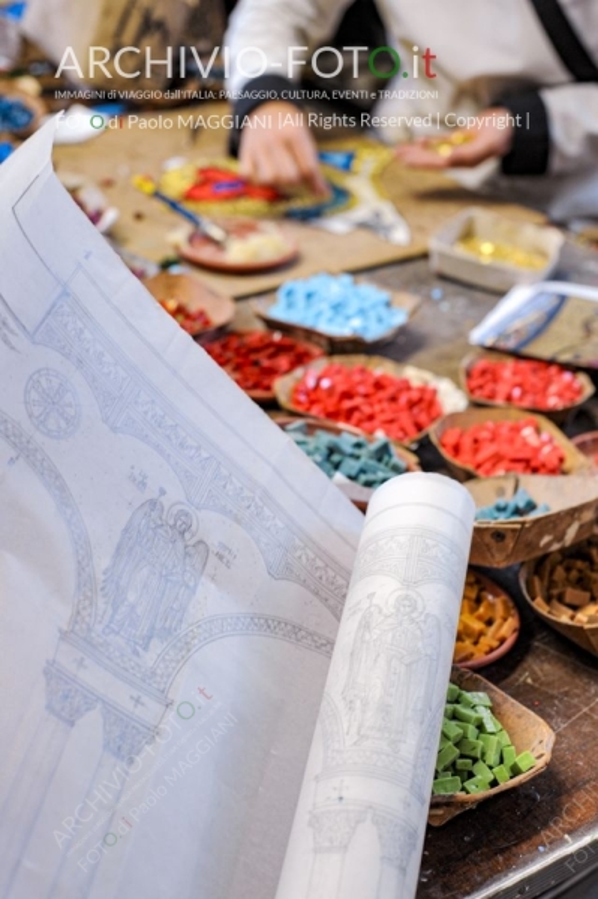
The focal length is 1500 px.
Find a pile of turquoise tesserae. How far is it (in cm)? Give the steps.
Location: (337, 306)
Endpoints: (276, 298), (406, 316)
Apparent size = √((406 − 276)² + (316 − 298)²) = 131 px
Real size ≈ 15.4 cm
Distance = focal length × real size / apparent size = 1500 × 15.4 / 131 = 176.3 cm
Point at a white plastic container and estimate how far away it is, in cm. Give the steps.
Location: (495, 234)
Endpoints: (429, 247), (559, 250)
Apparent size = √((559 − 429)² + (250 − 247)²) = 130 px
Real size ≈ 16.6 cm
Distance = focal length × real size / apparent size = 1500 × 16.6 / 130 = 191.5 cm
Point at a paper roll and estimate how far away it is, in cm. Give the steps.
Location: (382, 698)
Endpoints: (340, 896), (430, 477)
Apparent size = √((430 − 340)² + (896 − 477)²) = 429 px
Real size ≈ 30.4 cm
Distance = focal length × real size / apparent size = 1500 × 30.4 / 429 = 106.3 cm
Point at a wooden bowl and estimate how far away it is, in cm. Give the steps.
Location: (378, 366)
Endpoints: (276, 379), (462, 391)
Apparent size = √((462 − 276)² + (391 − 379)²) = 186 px
Real size ≈ 19.6 cm
Distance = focal length × real size / apparent size = 1500 × 19.6 / 186 = 158.1 cm
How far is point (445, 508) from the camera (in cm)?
114.0
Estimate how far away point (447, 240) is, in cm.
193.2
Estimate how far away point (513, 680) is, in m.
1.277
